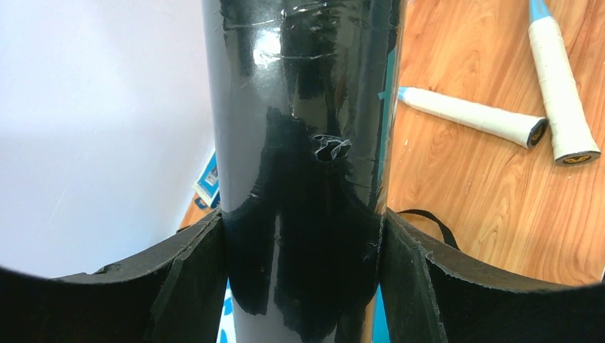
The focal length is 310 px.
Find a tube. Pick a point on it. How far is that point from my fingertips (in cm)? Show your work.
Where the fingertips would meet: pixel (305, 211), depth ≈ 14.9 cm
Tube: pixel (303, 53), depth ≈ 8.1 cm
Forward = object depth − fingertip depth = 8.1 − 14.9 = -6.8 cm
Right of the fingertips ≈ 0.0 cm
Down from the fingertips ≈ -4.9 cm
Distance = √(forward² + right² + down²) = √((-6.8)² + 0.0² + (-4.9)²) = 8.4 cm
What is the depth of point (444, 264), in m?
0.082
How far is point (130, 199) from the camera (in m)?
0.679
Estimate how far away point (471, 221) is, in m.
0.316
